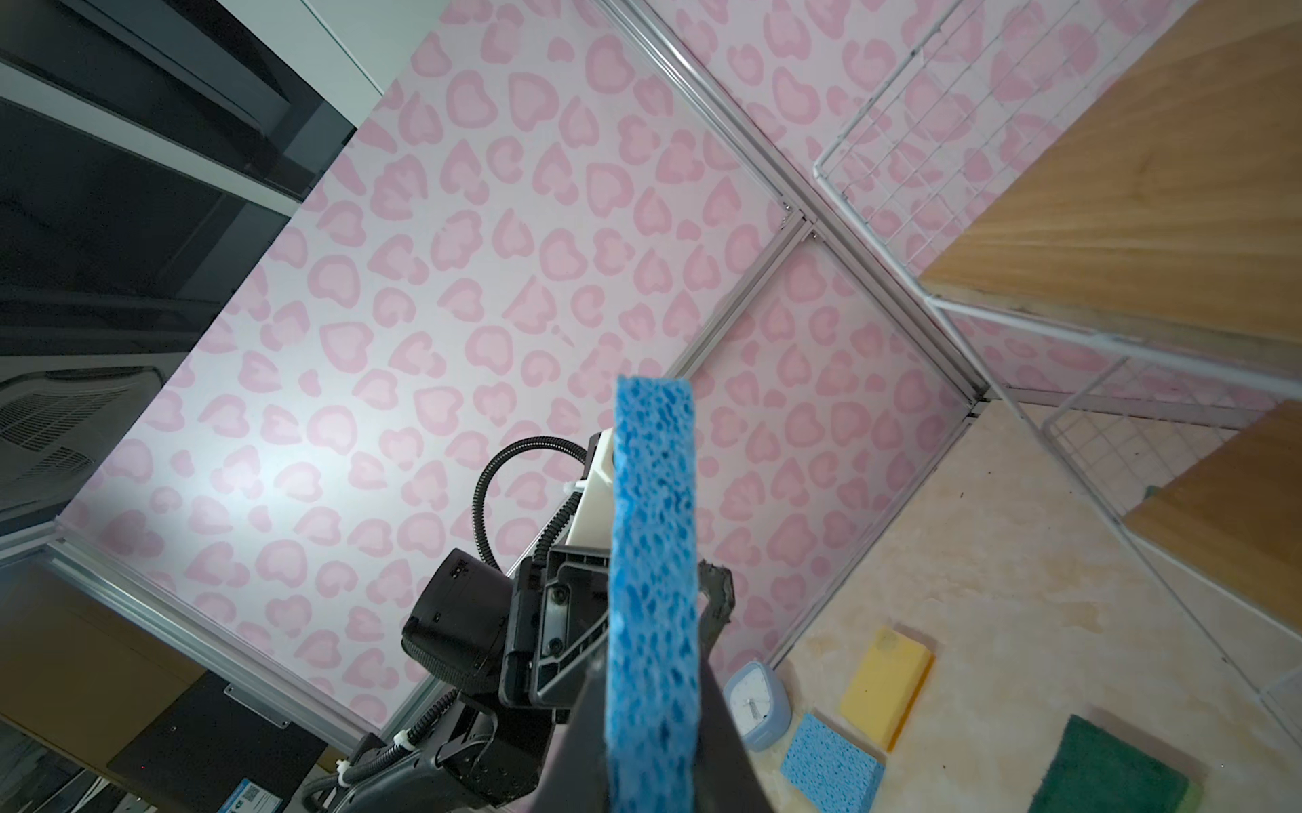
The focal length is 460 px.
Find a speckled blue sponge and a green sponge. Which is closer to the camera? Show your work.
Speckled blue sponge: at (653, 650), depth ≈ 6.7 cm
Green sponge: at (1105, 777), depth ≈ 34.5 cm
Depths: 6.7 < 34.5
Closer to the camera: speckled blue sponge
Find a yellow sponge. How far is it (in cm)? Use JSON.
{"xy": [879, 696], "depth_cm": 52.8}
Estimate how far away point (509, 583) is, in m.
0.302
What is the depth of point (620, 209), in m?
0.682
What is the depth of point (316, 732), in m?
0.700
